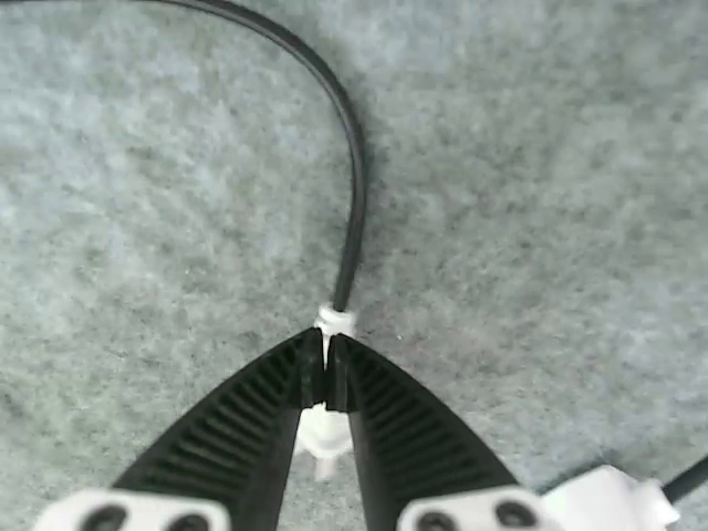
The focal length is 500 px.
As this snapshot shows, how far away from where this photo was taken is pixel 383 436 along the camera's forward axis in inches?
3.71

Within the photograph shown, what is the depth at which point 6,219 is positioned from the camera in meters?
0.129

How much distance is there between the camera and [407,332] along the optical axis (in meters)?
0.138

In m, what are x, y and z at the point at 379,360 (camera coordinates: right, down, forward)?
(0.003, 0.022, 0.115)

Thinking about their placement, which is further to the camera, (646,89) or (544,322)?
(544,322)

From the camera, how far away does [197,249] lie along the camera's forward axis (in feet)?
0.424

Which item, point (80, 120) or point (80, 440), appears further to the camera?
point (80, 440)

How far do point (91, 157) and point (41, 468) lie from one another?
123 mm

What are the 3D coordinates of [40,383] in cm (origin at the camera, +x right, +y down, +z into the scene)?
(-10.1, 3.7, 15.6)

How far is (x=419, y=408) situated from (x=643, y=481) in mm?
106

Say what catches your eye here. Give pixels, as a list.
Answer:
- white two-prong plug [322, 433]

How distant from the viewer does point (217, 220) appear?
0.409ft

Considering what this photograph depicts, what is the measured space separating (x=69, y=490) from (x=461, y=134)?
0.184 m

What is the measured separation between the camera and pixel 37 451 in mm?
172

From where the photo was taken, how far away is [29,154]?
120 millimetres

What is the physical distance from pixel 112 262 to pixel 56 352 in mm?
40

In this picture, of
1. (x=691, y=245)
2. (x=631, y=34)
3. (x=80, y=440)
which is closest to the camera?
(x=631, y=34)

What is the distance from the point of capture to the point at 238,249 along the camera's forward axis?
0.421ft
